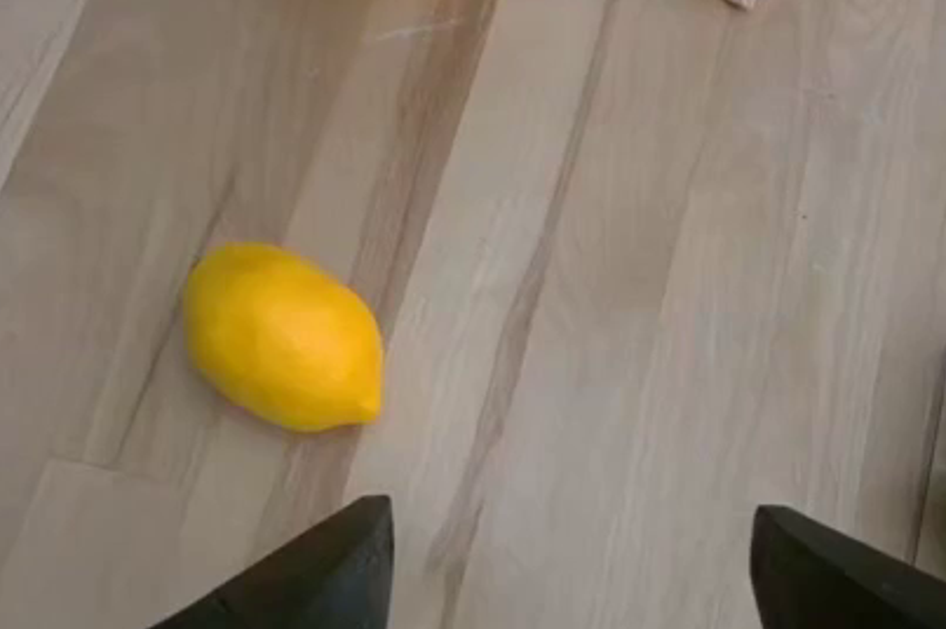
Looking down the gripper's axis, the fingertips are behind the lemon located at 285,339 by 11.6 centimetres.
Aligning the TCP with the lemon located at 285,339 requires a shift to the left.
